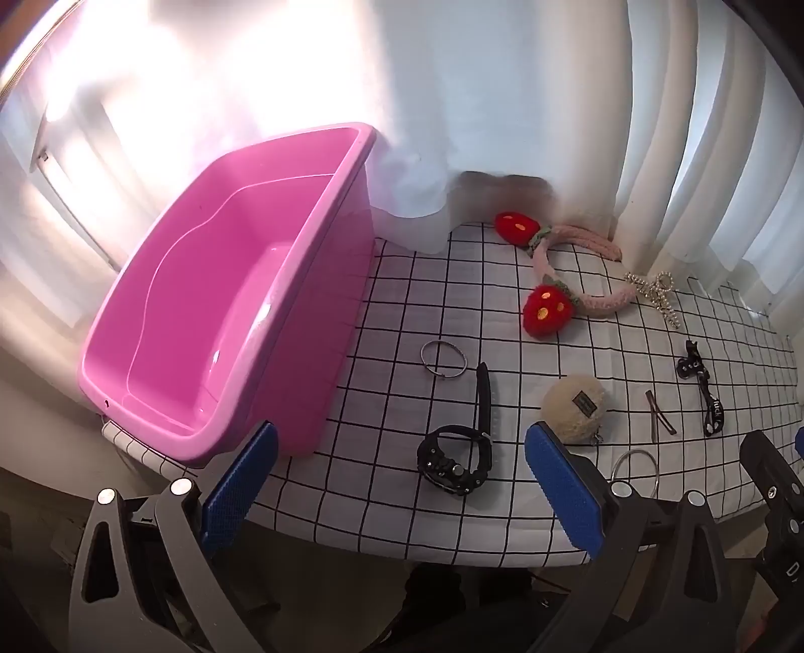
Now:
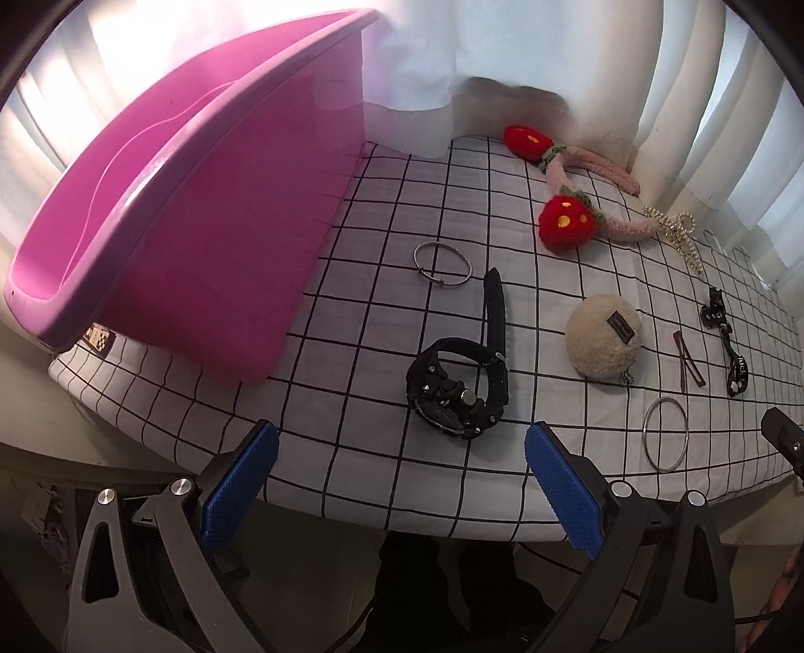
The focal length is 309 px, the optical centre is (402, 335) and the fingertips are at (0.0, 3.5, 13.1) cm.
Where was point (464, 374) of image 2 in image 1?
[460, 447]
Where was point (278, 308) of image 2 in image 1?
[318, 398]
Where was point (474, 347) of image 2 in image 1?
[466, 429]
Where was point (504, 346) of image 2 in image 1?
[490, 426]
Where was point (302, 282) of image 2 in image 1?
[334, 377]
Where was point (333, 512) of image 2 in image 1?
[366, 548]
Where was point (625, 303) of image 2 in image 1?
[591, 380]
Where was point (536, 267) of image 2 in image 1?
[520, 354]
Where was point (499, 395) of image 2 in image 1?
[486, 463]
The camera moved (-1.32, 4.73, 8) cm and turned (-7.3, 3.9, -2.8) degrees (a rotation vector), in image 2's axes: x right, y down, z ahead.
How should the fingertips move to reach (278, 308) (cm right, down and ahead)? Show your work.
Match in image 1: (318, 398)
Lens distortion: too large to triangulate
Estimated depth ≈ 21.9 cm
Right of the camera ≈ -9.4 cm
Down from the camera ≈ -2.0 cm
From the fingertips = (right, down, depth) - fingertips = (-9.4, -2.0, 21.9) - (0.0, 3.5, 13.1) = (-9.4, -5.5, 8.8) cm
Would the fingertips close on that exact spot? no
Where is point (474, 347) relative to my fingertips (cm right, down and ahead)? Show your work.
Match in image 1: (466, 429)
Lens distortion: too large to triangulate
Estimated depth ≈ 21.6 cm
Right of the camera = (x - centre x) × depth / focal length = (474 - 402) × 21.6 / 309 = 5.0 cm
Down from the camera = (y - centre y) × depth / focal length = (347 - 335) × 21.6 / 309 = 0.8 cm
From the fingertips = (right, down, depth) - fingertips = (5.0, 0.8, 21.6) - (0.0, 3.5, 13.1) = (5.0, -2.7, 8.5) cm
Would the fingertips close on that exact spot? no
